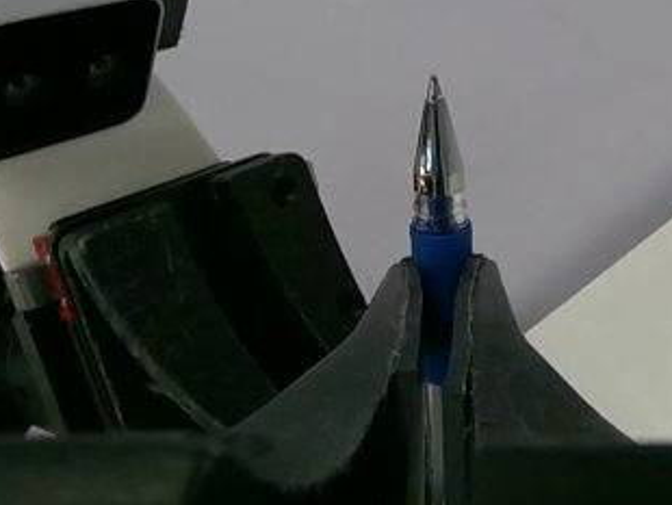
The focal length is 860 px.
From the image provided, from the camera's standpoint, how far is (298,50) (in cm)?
58.0

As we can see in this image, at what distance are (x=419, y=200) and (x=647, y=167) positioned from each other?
0.53m

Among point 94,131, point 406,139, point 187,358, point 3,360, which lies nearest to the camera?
point 187,358

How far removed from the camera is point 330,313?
0.20 meters

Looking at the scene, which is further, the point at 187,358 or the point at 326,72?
the point at 326,72

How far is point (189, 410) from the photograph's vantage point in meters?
0.18

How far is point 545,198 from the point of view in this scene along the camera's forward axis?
63.6cm

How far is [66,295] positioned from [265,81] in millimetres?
422

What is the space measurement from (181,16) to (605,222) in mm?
500

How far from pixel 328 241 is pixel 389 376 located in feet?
0.38

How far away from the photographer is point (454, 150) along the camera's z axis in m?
0.14

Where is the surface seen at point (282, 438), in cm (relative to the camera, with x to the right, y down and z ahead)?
(-0.4, 1.6, 7.9)

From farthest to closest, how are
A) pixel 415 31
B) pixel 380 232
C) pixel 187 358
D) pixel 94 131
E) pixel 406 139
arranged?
pixel 380 232
pixel 406 139
pixel 415 31
pixel 94 131
pixel 187 358

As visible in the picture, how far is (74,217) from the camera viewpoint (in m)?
0.20

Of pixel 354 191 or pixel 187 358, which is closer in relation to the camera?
pixel 187 358

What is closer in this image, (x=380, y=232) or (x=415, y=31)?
(x=415, y=31)

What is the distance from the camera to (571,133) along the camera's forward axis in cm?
60.7

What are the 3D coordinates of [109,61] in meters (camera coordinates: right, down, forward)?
(-0.049, -0.042, 0.195)

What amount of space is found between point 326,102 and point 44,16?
43.4cm

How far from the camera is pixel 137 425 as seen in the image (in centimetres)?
18.9

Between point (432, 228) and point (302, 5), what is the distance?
45.4 cm

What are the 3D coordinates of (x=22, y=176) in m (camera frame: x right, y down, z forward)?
(-0.067, -0.017, 0.199)

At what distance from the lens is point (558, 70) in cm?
58.1
